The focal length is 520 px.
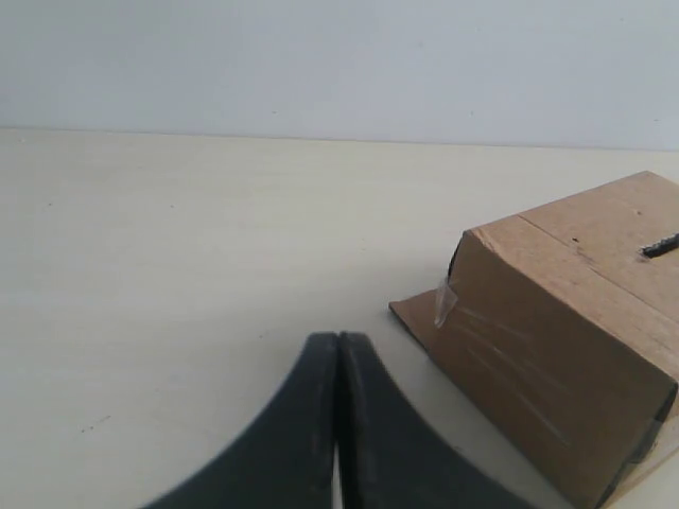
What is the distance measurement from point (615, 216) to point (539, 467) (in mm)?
161

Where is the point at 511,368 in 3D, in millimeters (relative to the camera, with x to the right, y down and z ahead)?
(100, 79, 300)

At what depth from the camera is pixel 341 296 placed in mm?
416

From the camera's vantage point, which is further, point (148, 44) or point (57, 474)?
point (148, 44)

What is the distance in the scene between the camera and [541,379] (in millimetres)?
283

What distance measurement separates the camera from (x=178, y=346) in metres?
0.36

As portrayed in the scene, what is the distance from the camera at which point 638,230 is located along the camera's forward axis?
0.33 meters

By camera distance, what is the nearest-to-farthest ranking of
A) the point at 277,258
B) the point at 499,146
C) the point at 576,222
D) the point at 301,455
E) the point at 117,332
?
1. the point at 301,455
2. the point at 576,222
3. the point at 117,332
4. the point at 277,258
5. the point at 499,146

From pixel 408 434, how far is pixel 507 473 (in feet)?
0.85

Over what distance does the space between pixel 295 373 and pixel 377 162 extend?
1.794ft

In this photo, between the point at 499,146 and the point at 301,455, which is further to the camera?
the point at 499,146

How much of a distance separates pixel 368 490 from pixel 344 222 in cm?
45.1

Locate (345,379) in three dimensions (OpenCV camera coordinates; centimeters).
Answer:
(0.1, 2.7, 9.4)

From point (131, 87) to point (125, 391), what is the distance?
16.26 inches

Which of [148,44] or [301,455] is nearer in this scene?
[301,455]

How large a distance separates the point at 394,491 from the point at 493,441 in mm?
284

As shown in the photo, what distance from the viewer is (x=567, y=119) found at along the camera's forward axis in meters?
0.68

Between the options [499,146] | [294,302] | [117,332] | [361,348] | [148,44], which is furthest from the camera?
[499,146]

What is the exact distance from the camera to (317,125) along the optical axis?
66.4 cm

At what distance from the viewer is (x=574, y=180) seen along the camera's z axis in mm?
621

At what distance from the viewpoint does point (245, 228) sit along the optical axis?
49.1 cm

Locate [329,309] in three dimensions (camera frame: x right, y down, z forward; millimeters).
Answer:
(-6, 60, 403)

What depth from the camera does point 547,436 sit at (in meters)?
0.29
